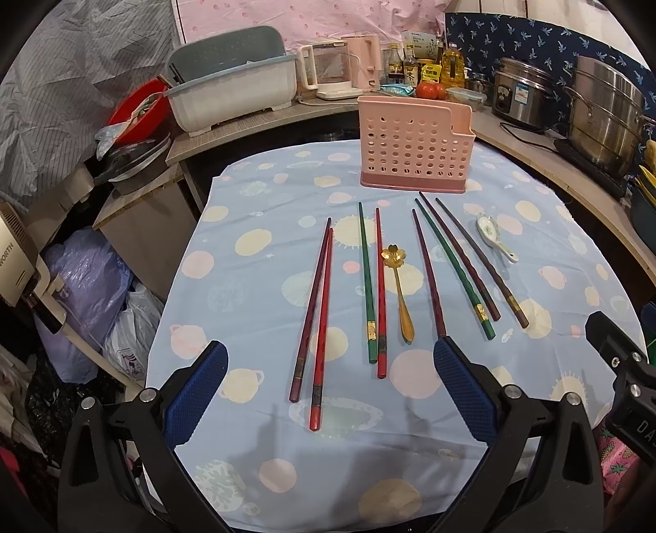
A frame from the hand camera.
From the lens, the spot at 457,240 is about 11.8 inches away.
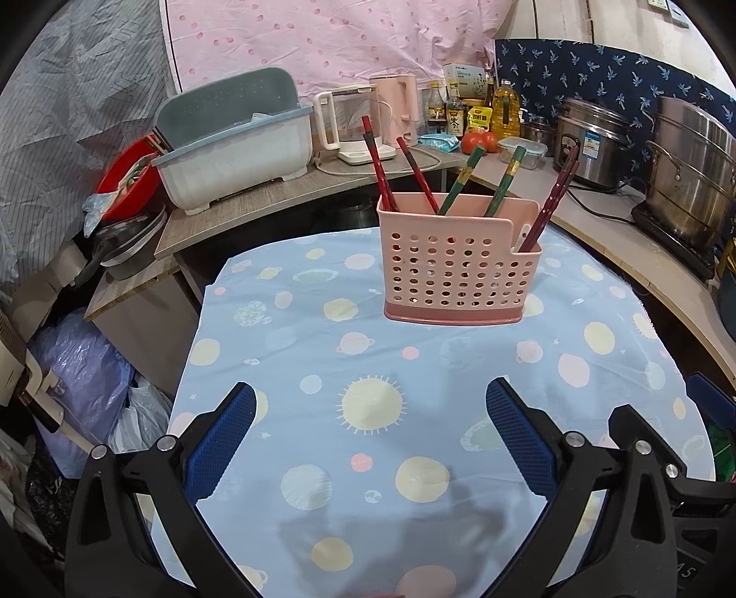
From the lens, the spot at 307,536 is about 6.9 inches away.
